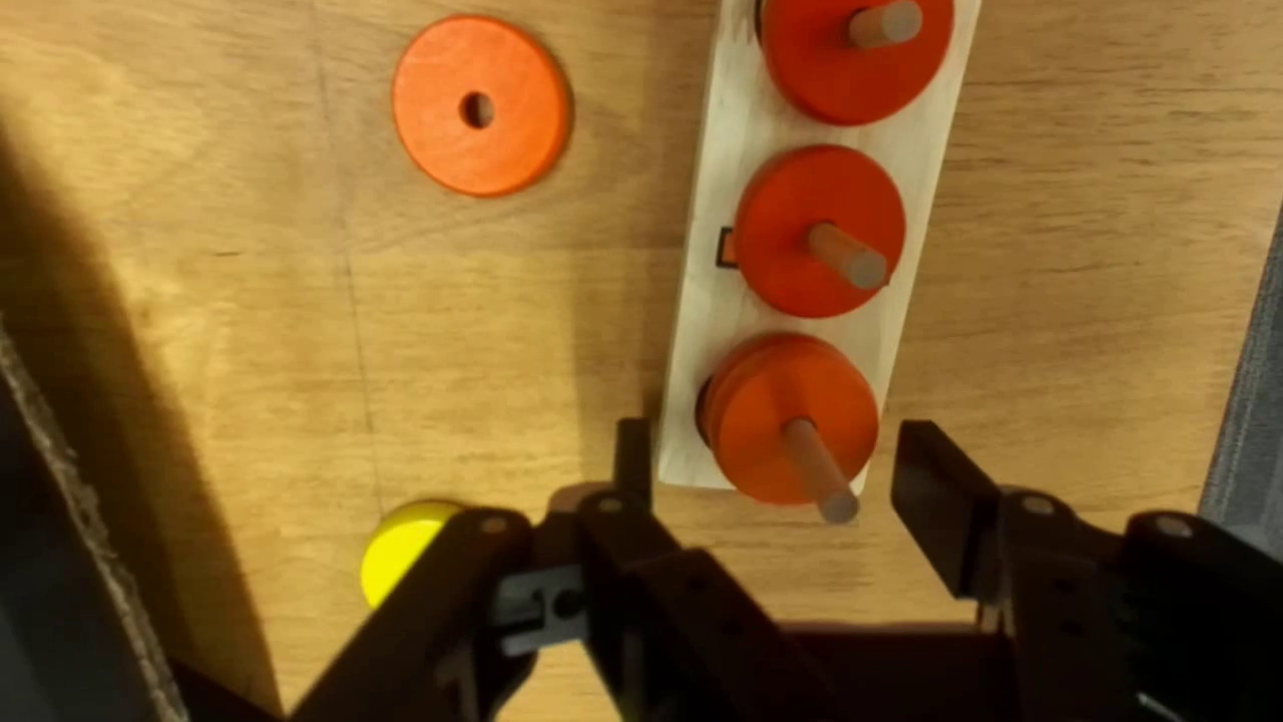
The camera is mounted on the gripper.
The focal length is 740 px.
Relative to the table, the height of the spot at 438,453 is 0.0 centimetres.
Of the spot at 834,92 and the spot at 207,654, the spot at 834,92 is higher.
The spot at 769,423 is 3.0 centimetres above the table.
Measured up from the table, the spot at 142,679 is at 3.6 centimetres.
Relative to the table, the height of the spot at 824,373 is 2.9 centimetres.
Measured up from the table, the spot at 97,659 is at 4.4 centimetres.
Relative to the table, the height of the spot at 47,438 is 3.4 centimetres.
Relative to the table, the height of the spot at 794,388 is 2.9 centimetres.
